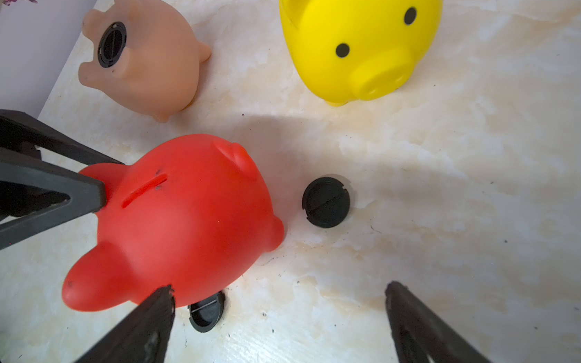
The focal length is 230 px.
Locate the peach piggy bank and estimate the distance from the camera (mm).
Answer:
(142, 54), 203 mm

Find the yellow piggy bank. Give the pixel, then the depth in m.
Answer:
(361, 28), 0.126 m

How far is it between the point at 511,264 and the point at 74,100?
2.114 ft

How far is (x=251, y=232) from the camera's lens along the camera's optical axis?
142 millimetres

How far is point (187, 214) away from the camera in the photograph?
121mm

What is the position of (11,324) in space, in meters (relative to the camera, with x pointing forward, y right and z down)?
(0.312, -0.388, 0.186)

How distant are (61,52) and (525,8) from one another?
0.828 m

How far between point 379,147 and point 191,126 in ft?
0.706

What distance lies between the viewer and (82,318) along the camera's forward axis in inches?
10.39

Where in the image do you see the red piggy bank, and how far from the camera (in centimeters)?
(185,218), 12.1 centimeters

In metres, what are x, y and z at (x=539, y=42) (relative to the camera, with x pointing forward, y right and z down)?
(0.165, 0.172, -0.090)

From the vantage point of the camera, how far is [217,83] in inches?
11.00

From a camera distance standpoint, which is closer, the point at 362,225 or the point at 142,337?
the point at 142,337

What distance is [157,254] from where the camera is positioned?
121 millimetres

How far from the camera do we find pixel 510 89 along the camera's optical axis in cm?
16.5

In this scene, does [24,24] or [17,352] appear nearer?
[17,352]

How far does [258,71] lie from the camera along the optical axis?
10.14 inches

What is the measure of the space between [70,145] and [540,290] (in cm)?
30.0

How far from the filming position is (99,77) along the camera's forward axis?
0.690 feet

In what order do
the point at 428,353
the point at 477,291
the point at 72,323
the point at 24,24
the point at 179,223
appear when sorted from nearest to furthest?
the point at 428,353 < the point at 179,223 < the point at 477,291 < the point at 72,323 < the point at 24,24
